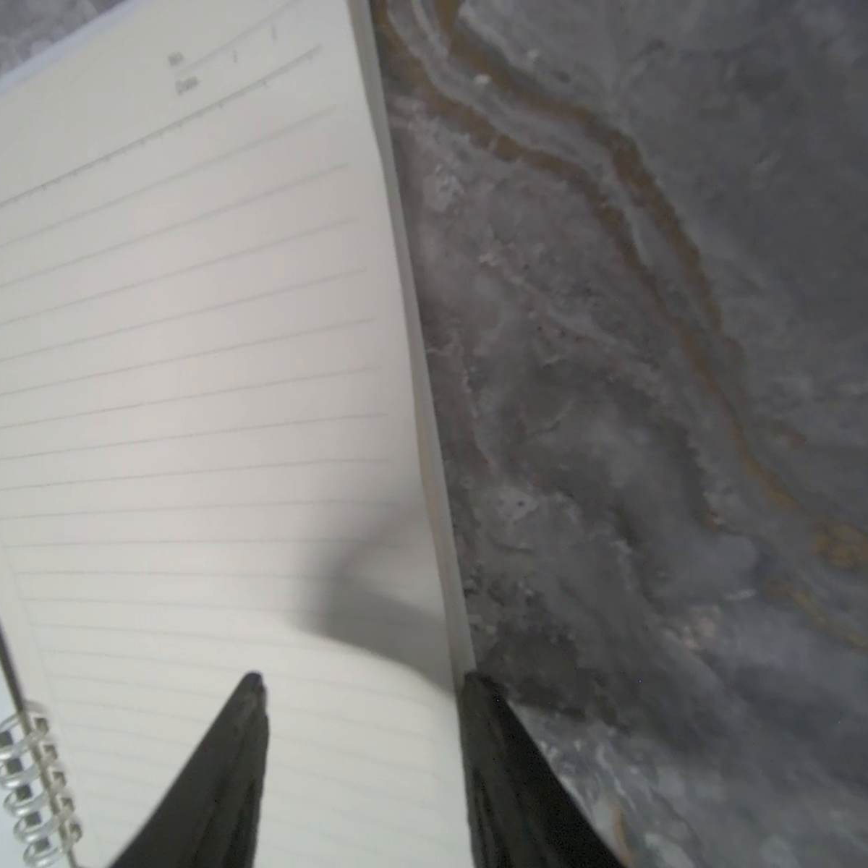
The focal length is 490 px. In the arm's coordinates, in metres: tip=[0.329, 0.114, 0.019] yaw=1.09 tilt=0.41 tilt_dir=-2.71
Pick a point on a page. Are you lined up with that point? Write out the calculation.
Page: at (150, 269)
Spot straight below the gripper: (391, 657)
Offset right in the picture ≈ -0.053 m
Offset up in the picture ≈ 0.077 m
Picture right, in the arm's axes = (cos(yaw), sin(yaw)) = (cos(1.09), sin(1.09)) = (0.462, 0.887)
Picture up, in the arm's axes = (-sin(yaw), cos(yaw)) = (-0.887, 0.462)
Move = offset right · picture right + offset up · picture up = -0.053 · (0.462, 0.887) + 0.077 · (-0.887, 0.462) = (-0.093, -0.011) m
New position = tip + move = (0.329, 0.114) + (-0.093, -0.011) = (0.236, 0.103) m
Distance to move = √((-0.093)² + (-0.011)²) = 0.094 m
Lined up (within 0.02 m)? 0.094 ≥ 0.02, so no
